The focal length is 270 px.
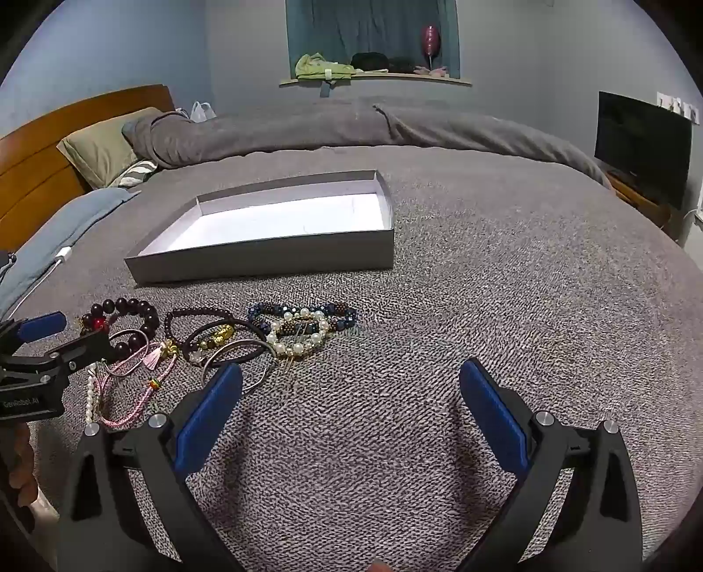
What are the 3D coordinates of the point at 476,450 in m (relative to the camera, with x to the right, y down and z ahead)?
(0.061, 0.077, 0.102)

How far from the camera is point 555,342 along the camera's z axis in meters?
0.135

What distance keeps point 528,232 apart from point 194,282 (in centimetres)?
37.0

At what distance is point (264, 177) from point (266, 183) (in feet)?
0.638

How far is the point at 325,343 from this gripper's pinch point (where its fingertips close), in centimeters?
4.0

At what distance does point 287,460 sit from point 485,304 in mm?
160

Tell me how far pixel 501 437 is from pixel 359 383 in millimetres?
82

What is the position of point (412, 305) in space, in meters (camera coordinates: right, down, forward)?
(0.046, 0.012, 0.188)

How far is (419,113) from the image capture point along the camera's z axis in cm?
67.0

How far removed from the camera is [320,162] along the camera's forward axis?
57.6 cm

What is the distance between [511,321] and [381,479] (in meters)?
0.128

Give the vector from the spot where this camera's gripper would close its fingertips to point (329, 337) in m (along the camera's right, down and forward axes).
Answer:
(-0.013, -0.006, 0.042)

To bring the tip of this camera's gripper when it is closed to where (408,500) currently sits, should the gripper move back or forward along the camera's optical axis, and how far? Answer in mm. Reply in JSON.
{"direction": "back", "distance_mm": 37}

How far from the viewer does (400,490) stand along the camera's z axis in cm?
9.6

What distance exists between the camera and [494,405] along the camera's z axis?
75mm

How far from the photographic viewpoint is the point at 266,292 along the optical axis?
21.6 centimetres

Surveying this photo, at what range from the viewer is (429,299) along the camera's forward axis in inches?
7.45

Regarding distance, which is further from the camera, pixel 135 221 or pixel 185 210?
pixel 135 221

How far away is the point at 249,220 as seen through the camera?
34.9cm

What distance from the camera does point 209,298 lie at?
21.6 centimetres

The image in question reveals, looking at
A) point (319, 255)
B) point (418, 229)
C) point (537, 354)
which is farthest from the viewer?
point (418, 229)

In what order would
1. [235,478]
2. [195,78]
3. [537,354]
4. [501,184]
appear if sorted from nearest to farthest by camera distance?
[235,478] < [537,354] < [501,184] < [195,78]

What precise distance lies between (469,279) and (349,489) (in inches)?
6.78

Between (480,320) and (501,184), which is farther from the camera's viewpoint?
(501,184)

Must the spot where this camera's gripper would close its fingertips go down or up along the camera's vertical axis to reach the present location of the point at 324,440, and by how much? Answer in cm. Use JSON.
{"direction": "down", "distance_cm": 3.6}

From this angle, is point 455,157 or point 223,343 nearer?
point 223,343

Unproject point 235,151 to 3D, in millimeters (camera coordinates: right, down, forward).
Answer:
(-382, -464, 776)
